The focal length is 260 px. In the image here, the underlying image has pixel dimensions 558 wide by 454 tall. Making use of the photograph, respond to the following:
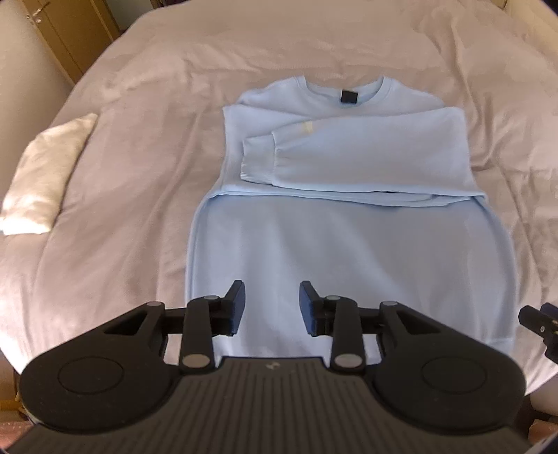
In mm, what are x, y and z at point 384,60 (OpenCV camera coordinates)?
(261, -391, 484)

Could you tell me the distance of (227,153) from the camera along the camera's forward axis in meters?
0.402

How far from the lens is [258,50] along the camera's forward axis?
0.514 metres

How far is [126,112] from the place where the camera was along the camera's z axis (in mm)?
458

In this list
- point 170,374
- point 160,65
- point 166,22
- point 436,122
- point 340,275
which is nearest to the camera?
point 170,374

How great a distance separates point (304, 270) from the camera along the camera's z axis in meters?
0.299

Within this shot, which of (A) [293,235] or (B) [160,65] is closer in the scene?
(A) [293,235]

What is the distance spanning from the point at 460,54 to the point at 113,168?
2.785 feet

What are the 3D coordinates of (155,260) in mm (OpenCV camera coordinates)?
(-167, 49, 338)

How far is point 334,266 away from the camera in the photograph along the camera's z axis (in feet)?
0.975

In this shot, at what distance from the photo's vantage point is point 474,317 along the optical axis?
0.239m

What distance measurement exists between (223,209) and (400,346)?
31.4 cm

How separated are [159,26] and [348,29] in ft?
2.276

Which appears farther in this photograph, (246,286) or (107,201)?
(107,201)

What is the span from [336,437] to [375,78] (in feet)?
1.941

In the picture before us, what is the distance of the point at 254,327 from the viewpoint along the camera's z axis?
0.918ft

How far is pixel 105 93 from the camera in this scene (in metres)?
0.511

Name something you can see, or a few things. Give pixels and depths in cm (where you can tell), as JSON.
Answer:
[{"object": "folded white cloth", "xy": [45, 171]}, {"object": "bed sheet", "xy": [139, 167], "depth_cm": 40.7}, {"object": "small dark label", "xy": [349, 96], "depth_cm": 43.9}, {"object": "light blue sweatshirt", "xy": [307, 251], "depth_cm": 31.0}, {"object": "top sleeve", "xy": [348, 149], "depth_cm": 36.7}]
